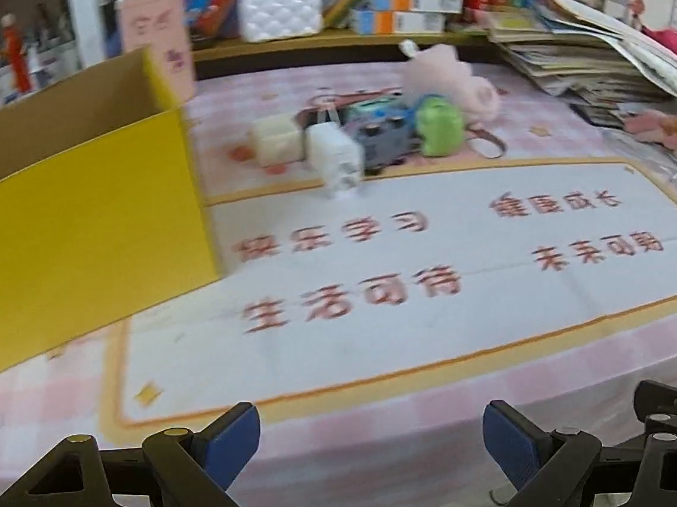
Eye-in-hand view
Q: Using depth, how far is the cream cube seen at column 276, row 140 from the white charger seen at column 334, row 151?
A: 0.076 m
